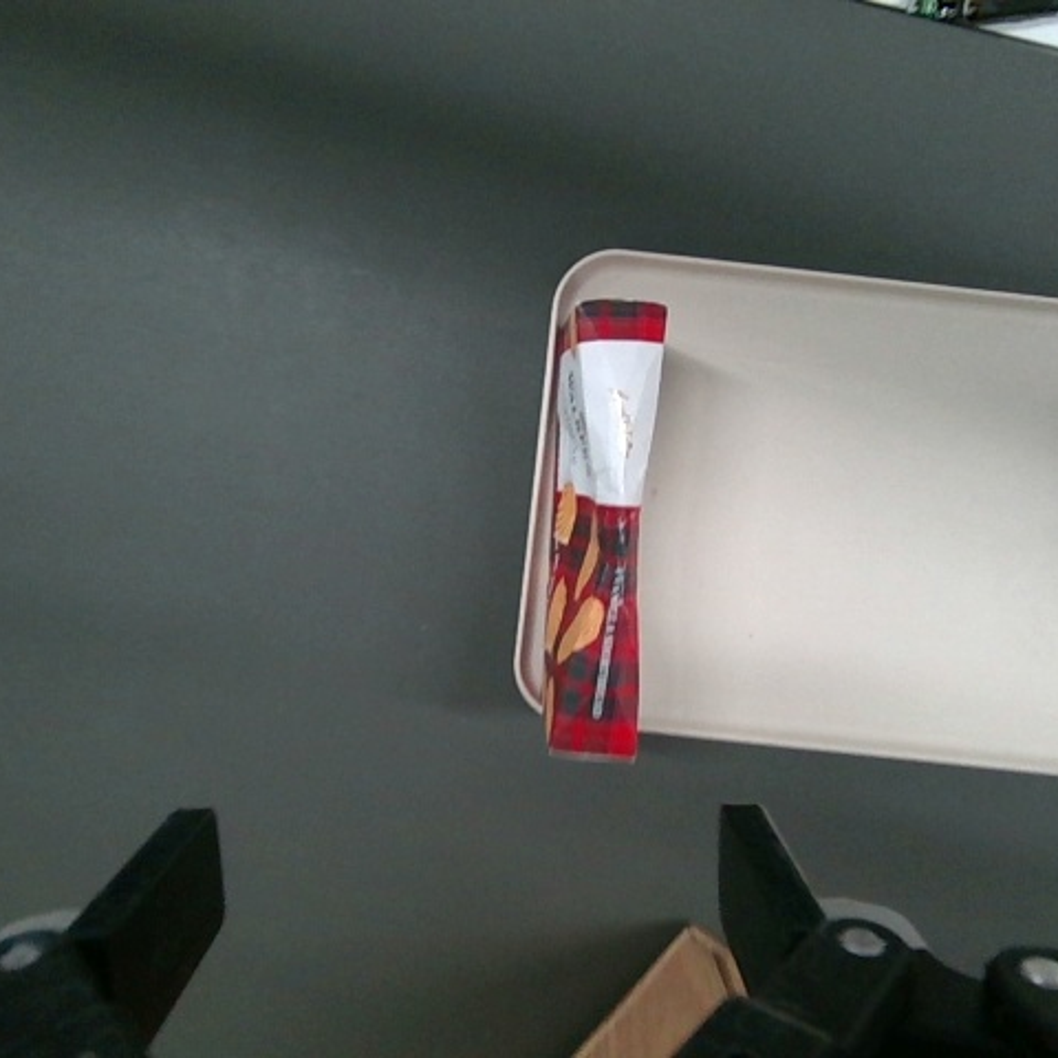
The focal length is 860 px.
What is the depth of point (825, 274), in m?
0.47
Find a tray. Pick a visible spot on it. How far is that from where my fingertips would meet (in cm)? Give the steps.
Where the fingertips would meet: pixel (463, 814), depth ≈ 16.3 cm
Tray: pixel (929, 505), depth ≈ 48.4 cm
Ahead = object depth − fingertip depth = 48.4 − 16.3 = 32.1 cm
Right of the fingertips ≈ 24.1 cm
Down from the fingertips ≈ -7.2 cm
Distance = √(ahead² + right² + down²) = √(32.1² + 24.1² + (-7.2)²) = 40.8 cm
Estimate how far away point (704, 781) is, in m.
0.50
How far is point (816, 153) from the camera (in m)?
0.47
